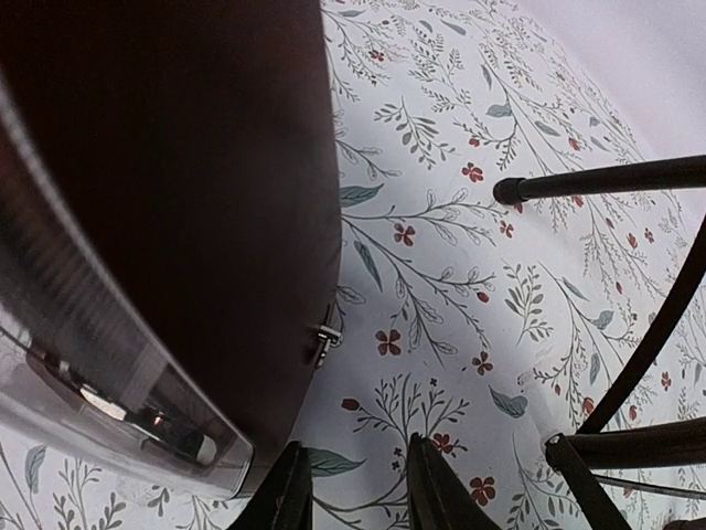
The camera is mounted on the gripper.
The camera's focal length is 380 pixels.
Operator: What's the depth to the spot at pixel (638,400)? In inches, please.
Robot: 8.2 in.
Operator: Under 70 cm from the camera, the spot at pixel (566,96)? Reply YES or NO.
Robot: YES.
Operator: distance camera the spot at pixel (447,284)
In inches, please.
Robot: 8.0 in.
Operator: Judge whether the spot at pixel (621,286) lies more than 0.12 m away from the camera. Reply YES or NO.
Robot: YES.
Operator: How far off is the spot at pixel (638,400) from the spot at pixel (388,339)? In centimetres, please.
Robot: 20.3 cm.
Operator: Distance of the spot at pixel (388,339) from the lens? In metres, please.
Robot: 0.182 m.
